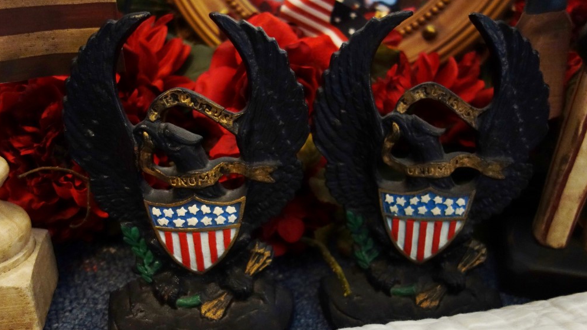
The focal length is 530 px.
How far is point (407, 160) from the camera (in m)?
0.279
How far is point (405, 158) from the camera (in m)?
0.279
